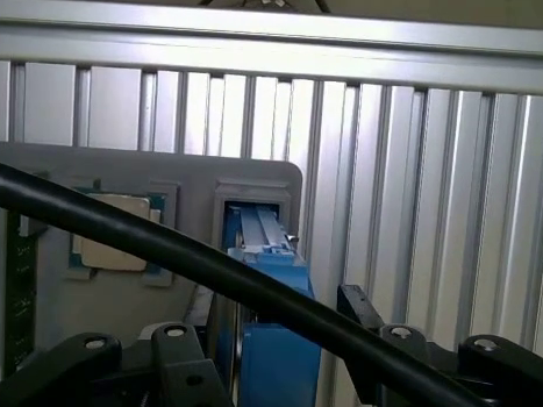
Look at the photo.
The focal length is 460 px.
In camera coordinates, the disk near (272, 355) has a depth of 114 mm.
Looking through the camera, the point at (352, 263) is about 281 mm away.
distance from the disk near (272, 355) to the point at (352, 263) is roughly 173 mm
